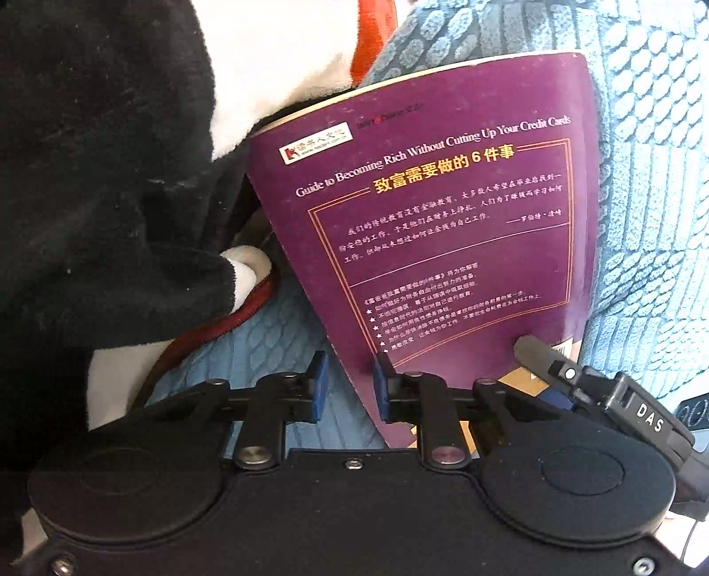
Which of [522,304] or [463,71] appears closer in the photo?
[463,71]

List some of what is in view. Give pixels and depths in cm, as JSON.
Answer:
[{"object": "purple paperback book", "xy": [442, 238], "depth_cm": 13.7}]

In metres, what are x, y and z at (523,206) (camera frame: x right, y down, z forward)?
(0.077, -0.034, 0.132)

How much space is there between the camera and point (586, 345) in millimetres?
204

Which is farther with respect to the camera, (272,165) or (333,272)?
(333,272)

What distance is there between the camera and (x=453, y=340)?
16.4 cm

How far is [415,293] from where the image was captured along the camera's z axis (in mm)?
149

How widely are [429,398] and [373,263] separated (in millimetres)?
65

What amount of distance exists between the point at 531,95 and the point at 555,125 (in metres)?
0.018

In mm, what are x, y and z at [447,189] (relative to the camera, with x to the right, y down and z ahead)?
(38, -37, 125)

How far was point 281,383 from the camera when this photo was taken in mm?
102

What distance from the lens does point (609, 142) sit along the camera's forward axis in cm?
12.4

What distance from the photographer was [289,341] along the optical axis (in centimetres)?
17.5

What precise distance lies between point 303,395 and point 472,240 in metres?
0.095

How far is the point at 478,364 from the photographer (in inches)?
6.94

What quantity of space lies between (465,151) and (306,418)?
11.5 centimetres

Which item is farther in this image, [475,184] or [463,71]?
[475,184]

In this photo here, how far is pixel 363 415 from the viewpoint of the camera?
18.0 cm
